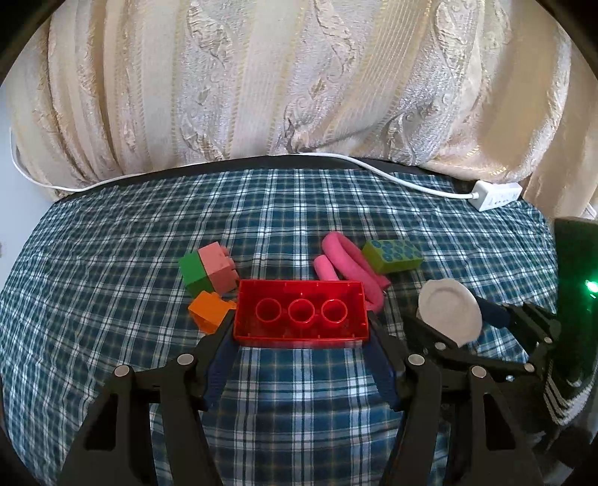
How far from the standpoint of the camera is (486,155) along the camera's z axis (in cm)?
27.4

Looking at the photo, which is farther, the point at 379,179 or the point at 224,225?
the point at 379,179

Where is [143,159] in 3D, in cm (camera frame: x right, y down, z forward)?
(-29.2, -17.6, 33.0)

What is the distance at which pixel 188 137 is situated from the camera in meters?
0.311

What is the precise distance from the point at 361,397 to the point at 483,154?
1.356 feet

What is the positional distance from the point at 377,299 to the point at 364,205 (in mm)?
146

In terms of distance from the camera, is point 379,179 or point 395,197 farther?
point 379,179

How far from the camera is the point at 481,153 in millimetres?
282

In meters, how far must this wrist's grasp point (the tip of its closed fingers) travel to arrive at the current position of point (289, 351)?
0.047

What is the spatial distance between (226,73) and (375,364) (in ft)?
1.193

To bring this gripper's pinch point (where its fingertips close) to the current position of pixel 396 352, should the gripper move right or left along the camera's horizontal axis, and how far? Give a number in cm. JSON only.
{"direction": "right", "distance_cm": 3.7}

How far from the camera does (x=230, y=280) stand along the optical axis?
18.5cm

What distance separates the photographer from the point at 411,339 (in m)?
0.149

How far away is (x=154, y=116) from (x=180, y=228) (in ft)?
0.689

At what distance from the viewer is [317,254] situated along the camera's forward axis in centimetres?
22.2

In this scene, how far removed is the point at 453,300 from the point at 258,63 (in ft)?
1.182

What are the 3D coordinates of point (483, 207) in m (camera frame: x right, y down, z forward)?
(0.297, -0.074, 0.282)

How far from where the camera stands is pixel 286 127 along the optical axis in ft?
1.024

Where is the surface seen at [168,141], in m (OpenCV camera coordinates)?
(-0.221, -0.187, 0.307)

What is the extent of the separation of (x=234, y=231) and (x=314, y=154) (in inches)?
8.06

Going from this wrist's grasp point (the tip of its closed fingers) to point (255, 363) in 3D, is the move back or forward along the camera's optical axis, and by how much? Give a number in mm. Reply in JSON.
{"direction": "forward", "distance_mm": 20}

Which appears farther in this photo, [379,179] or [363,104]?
[379,179]

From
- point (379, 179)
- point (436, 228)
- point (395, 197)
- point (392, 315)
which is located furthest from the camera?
point (379, 179)

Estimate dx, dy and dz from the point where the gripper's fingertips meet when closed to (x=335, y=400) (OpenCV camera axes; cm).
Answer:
(2.4, 6.6, 0.3)

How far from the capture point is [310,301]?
0.376 feet

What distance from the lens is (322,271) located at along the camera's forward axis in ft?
0.633

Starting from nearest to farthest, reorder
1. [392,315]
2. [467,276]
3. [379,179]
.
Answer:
1. [392,315]
2. [467,276]
3. [379,179]
